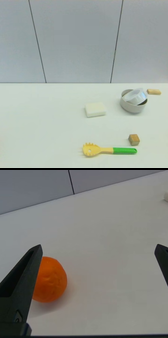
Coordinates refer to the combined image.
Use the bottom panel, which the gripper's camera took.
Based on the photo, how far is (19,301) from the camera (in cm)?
7.7

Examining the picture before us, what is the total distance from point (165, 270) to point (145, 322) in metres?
0.15

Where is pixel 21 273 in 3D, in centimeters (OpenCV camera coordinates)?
(-3.8, 1.2, 9.1)

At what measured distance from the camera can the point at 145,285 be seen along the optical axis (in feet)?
0.87

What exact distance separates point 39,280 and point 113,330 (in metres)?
0.13

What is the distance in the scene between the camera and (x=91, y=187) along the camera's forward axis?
1.956 feet

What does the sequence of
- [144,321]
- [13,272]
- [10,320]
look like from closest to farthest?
[10,320]
[13,272]
[144,321]

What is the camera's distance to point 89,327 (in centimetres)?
23.5

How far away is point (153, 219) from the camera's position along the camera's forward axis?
0.39 meters

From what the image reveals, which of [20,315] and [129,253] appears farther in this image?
[129,253]

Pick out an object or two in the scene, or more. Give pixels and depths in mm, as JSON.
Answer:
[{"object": "orange", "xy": [50, 279], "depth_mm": 231}]

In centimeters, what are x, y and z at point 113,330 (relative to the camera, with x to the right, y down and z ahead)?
(4.4, 11.4, 22.4)

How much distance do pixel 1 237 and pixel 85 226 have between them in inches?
10.57

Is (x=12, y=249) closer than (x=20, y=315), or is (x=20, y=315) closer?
(x=20, y=315)

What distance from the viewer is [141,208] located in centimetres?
43.9

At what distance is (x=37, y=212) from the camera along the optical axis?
0.55 m

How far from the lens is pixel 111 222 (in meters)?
0.42

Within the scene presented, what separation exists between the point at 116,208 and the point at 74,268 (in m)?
0.26
